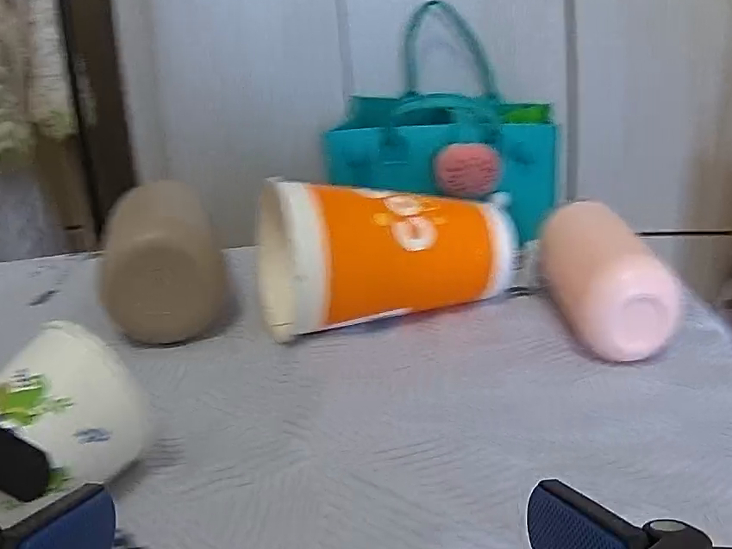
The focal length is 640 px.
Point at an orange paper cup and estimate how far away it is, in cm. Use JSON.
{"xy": [341, 258], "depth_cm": 32.5}
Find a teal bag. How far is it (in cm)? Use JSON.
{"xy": [389, 140], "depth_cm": 76.6}
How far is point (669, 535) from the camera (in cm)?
8.4
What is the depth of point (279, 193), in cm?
33.2
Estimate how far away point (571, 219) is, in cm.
35.5
